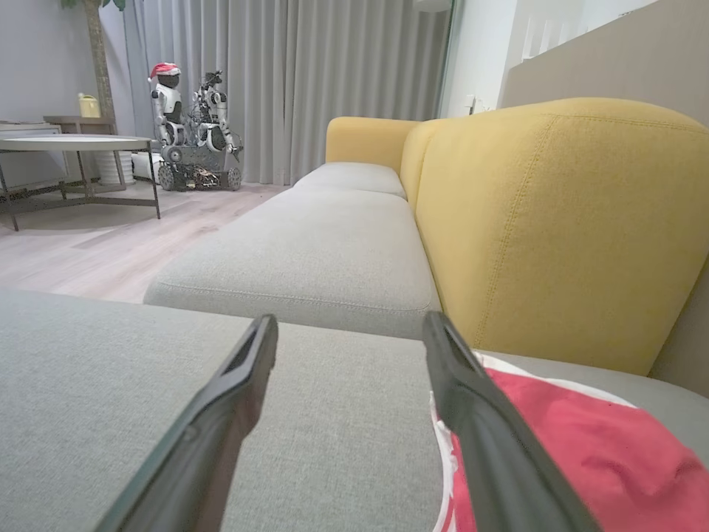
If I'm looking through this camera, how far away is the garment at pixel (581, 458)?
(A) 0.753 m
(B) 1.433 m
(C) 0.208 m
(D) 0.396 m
(C)
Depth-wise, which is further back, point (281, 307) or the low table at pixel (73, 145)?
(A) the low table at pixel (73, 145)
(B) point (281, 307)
(A)
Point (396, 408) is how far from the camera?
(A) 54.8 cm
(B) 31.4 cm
(B)
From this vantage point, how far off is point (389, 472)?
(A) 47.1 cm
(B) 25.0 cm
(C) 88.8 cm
(B)
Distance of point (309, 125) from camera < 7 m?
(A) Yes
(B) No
(A)
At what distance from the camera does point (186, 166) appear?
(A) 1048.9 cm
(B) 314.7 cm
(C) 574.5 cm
(B)
